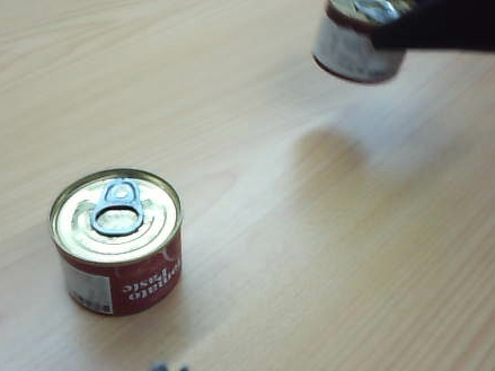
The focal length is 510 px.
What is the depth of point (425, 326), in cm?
22.3
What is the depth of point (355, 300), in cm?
23.1
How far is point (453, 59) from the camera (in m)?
0.399
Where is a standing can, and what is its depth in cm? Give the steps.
Pixel: (120, 241)
Edges: (116, 169), (116, 315)
Size in the image = 315 - 169 = 146 px
True size ≈ 6.3 cm
Distance from the camera = focal length × true size / size in the image = 510 × 6.3 / 146 = 22.0 cm
